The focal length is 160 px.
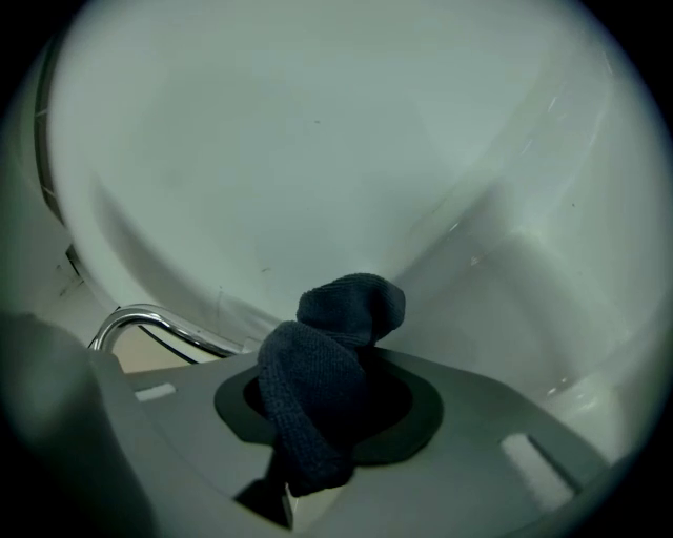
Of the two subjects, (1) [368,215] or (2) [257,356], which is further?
(1) [368,215]

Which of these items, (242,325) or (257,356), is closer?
(257,356)

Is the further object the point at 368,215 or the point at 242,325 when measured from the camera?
the point at 242,325

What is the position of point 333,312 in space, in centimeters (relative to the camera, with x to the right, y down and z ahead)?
(0.0, 2.9, 9.4)

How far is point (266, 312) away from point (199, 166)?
0.179m

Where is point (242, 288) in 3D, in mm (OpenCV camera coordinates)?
(-109, 29, 174)

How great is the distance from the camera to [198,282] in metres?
0.184

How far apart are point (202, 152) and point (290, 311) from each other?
0.605 ft

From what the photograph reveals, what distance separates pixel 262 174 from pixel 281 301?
13.2 centimetres

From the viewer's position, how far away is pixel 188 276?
18.1 cm

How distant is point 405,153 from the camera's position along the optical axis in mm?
84

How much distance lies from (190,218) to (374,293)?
185mm

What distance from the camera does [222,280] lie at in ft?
0.563

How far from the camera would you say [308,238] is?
0.408ft

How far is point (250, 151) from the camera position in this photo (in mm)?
90

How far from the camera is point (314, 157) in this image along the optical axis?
0.296ft

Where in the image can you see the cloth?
(330,357)

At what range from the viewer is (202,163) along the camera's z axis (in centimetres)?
9.4
